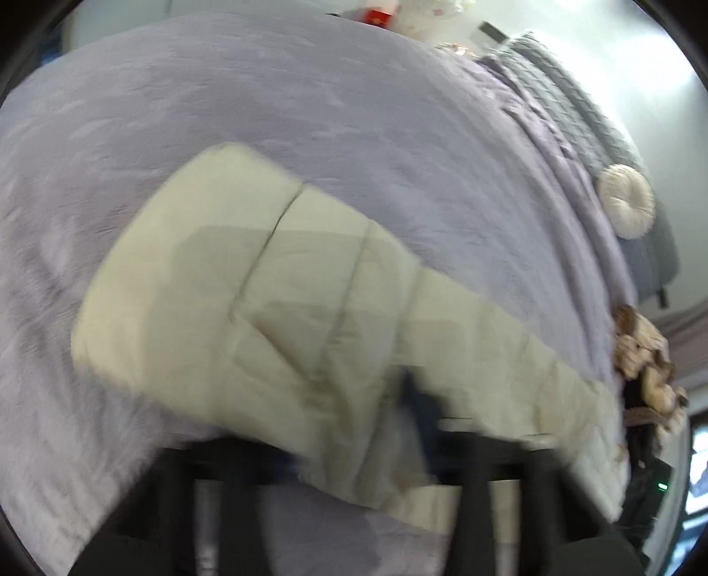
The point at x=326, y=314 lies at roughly 3.9 inches from the camera.
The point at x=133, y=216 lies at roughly 3.0 inches from the camera.
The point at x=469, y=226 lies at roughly 7.0 inches from the camera.
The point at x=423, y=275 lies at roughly 5.3 inches from the camera.
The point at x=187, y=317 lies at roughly 2.9 inches from the camera.
